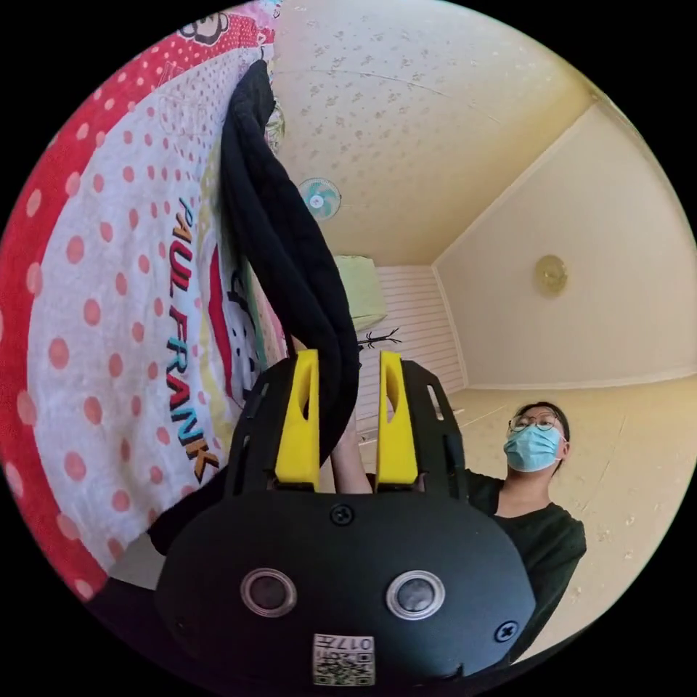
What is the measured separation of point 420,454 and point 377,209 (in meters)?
2.131

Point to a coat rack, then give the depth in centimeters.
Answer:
[377,339], 252.2 centimeters

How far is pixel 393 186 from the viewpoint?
1377 millimetres

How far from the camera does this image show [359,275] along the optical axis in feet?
7.622

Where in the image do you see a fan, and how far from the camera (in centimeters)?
[319,197], 114.9 centimeters

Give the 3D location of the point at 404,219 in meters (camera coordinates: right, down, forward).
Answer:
(0.545, -1.436, 1.835)

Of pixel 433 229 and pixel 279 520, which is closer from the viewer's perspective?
pixel 279 520

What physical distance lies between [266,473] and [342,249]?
2.471 metres

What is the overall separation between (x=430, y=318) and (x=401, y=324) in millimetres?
484

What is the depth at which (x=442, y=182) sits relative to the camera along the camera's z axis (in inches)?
52.94

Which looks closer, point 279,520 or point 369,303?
point 279,520

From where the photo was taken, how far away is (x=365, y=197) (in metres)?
1.478

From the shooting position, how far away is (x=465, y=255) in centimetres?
223.9

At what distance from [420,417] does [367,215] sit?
2145 millimetres

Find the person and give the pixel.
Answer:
[534, 465]

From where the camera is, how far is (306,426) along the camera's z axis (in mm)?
76

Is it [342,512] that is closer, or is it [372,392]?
[342,512]

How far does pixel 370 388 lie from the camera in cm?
257.2

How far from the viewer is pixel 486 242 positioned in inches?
73.16

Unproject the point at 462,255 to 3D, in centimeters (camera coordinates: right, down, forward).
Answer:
(145.0, -132.6, 226.7)

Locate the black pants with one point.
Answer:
[283, 218]
